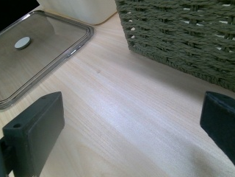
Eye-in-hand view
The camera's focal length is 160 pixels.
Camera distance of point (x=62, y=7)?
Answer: approximately 33.2 cm
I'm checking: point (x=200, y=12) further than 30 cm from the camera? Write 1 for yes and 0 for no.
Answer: 0
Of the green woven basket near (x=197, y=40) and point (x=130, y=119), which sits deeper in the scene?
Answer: point (x=130, y=119)
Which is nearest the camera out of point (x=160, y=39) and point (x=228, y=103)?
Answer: point (x=228, y=103)
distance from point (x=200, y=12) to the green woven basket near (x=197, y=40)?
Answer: approximately 2.4 cm
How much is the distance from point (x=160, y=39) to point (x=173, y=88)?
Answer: approximately 5.2 cm
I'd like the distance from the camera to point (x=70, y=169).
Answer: approximately 14.6 cm
